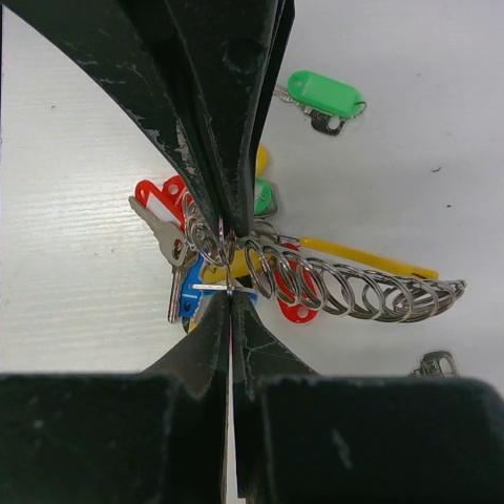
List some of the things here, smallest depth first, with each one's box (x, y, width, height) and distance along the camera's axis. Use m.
silver key: [168, 249, 29, 74]; 0.232 m
silver key: [128, 196, 60, 71]; 0.233 m
red key tag: [135, 180, 50, 51]; 0.246 m
green key tag: [288, 70, 78, 65]; 0.250 m

